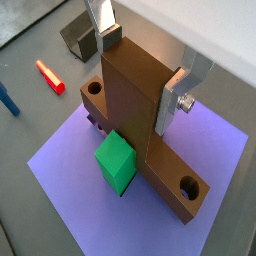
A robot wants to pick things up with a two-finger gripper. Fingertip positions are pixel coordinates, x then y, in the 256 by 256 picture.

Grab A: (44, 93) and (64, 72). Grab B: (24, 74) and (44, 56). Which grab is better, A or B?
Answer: A

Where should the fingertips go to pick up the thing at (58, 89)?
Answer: [[42, 85], [57, 71]]

